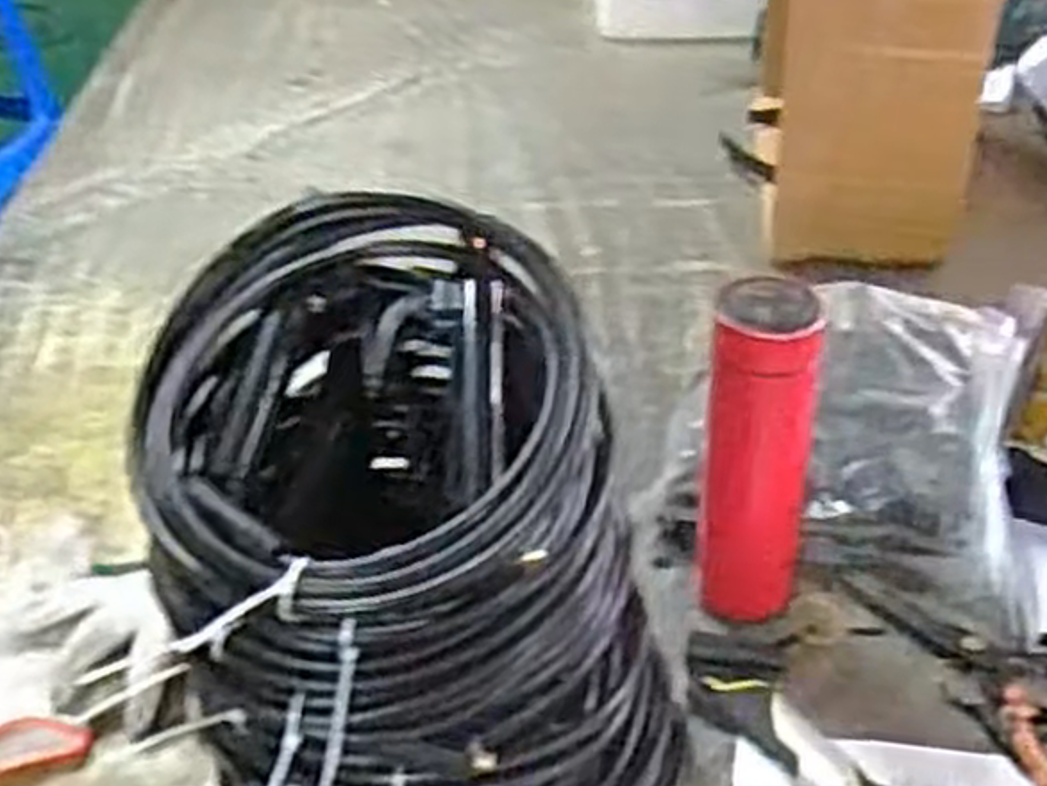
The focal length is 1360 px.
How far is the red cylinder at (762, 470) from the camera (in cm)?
84.7
